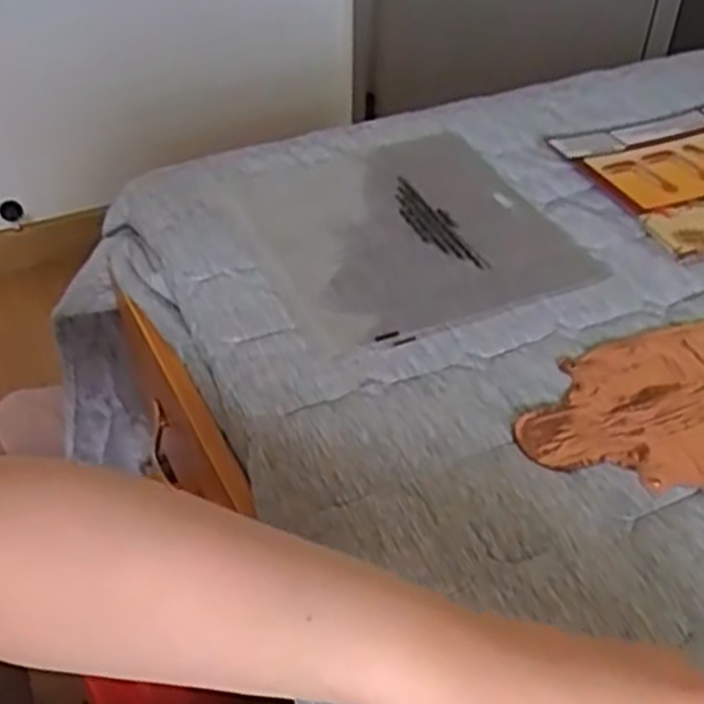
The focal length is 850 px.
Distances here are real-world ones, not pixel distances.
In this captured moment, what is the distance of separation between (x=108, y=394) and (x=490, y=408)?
396mm

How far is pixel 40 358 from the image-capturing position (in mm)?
1705

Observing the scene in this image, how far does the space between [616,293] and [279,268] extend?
21.2cm

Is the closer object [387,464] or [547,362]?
[387,464]

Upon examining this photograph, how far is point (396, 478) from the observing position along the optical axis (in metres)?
0.421

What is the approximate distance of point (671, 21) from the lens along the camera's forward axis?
3.624 feet

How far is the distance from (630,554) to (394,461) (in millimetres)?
123

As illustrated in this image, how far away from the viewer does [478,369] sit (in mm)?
489

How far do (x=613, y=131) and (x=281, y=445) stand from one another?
1.367ft

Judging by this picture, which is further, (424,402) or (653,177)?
(653,177)

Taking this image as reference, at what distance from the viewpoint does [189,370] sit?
0.534 meters

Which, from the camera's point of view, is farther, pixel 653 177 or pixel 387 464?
pixel 653 177

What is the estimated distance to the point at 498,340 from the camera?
1.657 feet

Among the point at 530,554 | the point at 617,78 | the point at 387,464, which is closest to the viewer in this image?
the point at 530,554

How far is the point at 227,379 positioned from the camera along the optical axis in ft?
1.554

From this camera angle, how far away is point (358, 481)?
0.419 metres

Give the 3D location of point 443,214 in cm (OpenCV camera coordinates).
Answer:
(6.4, -9.4, 60.3)

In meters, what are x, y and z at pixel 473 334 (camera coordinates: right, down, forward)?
(0.073, -0.009, 0.509)

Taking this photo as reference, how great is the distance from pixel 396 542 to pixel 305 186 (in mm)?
310

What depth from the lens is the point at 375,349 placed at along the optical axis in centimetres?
49.3

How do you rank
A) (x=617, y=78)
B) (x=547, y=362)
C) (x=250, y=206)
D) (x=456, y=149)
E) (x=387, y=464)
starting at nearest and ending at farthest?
1. (x=387, y=464)
2. (x=547, y=362)
3. (x=250, y=206)
4. (x=456, y=149)
5. (x=617, y=78)

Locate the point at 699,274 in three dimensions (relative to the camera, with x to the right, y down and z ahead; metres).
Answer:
(0.227, -0.050, 0.556)

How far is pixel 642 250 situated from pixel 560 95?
20.9 cm
